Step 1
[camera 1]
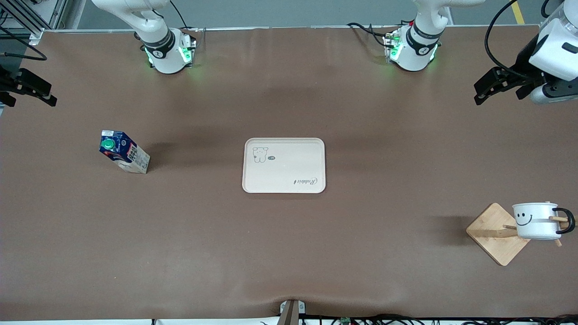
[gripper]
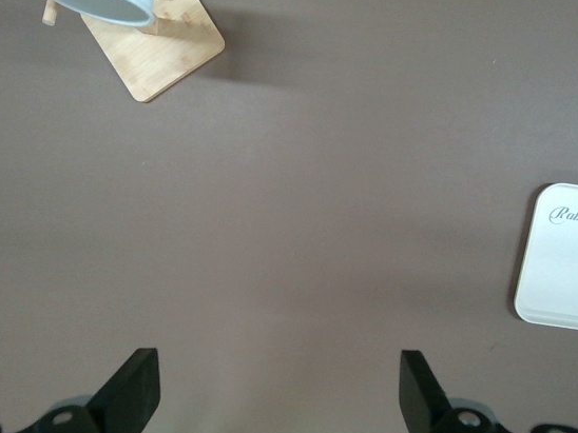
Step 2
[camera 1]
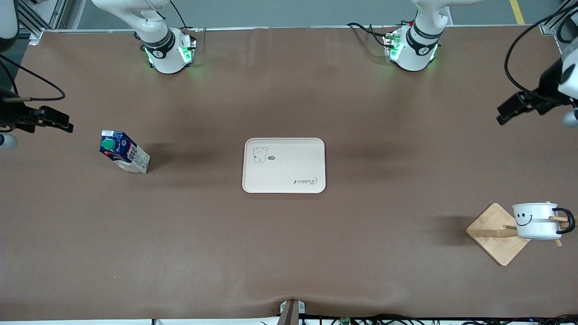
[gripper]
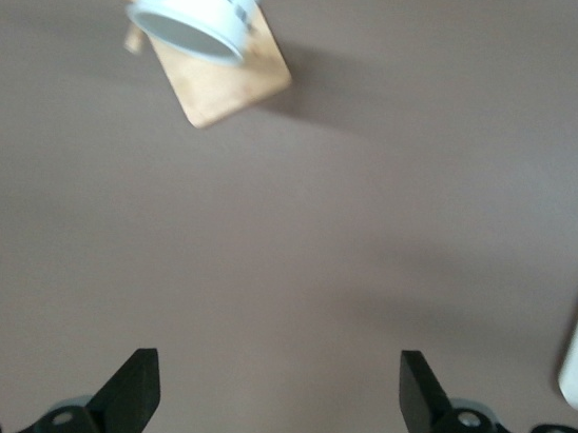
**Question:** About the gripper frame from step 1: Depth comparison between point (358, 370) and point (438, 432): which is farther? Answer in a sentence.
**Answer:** For point (358, 370) versus point (438, 432), the deeper object is point (358, 370).

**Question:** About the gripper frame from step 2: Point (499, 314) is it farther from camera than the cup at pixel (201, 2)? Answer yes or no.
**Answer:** Yes.

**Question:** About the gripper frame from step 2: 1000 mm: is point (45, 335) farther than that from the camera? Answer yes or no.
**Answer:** No.

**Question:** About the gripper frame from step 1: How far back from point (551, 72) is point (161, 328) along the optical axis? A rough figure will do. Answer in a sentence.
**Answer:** From the viewpoint, point (161, 328) is farther than point (551, 72) by approximately 101 mm.

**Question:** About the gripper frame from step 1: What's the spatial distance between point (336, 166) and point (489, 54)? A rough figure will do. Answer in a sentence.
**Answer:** The straight-line distance between point (336, 166) and point (489, 54) is 275 mm.

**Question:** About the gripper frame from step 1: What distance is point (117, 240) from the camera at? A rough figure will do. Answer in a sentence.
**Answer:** From where the picture was taken, point (117, 240) is about 664 mm away.

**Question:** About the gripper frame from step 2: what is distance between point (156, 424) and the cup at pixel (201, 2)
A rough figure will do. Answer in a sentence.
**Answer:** The direct distance between point (156, 424) and the cup at pixel (201, 2) works out to 630 mm.

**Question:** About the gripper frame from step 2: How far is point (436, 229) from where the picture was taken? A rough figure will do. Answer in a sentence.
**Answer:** As far as I can tell, point (436, 229) is 587 mm from the camera.

